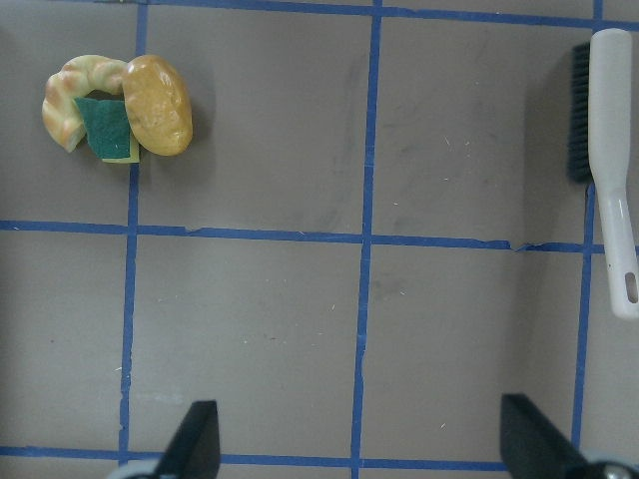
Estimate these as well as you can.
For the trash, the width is five centimetres.
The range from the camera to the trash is forty-five centimetres.
